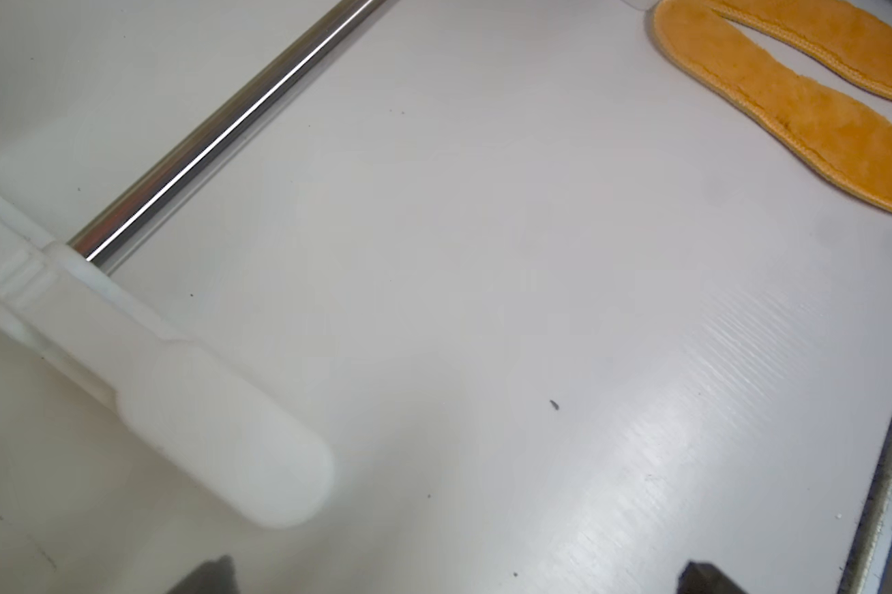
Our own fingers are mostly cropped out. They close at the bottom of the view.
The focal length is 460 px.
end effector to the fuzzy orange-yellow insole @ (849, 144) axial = 10.2 inches
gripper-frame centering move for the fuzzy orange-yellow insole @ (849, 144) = right by 10.2 inches / up by 2.1 inches
